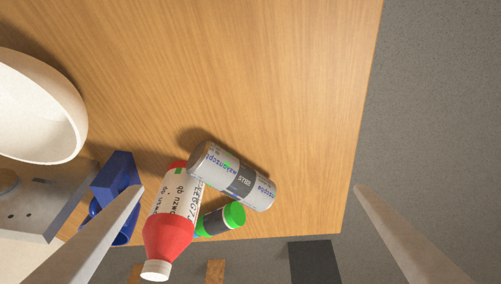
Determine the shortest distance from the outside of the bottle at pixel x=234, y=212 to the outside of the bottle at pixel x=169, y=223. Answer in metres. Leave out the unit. 0.060
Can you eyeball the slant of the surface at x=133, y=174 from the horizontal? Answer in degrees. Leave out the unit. 90
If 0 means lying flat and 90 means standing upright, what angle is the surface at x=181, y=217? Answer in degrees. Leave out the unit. 89
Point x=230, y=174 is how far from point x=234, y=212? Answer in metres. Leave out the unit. 0.127
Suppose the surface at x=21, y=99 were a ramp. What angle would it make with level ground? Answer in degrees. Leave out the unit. 0
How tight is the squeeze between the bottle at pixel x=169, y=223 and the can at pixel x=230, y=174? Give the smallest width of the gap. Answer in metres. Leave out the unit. 0.015
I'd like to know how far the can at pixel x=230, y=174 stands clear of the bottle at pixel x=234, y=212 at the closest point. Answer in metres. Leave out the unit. 0.044
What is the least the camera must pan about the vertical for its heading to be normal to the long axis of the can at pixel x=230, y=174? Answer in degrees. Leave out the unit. 44
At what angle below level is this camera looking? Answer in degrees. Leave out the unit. 49
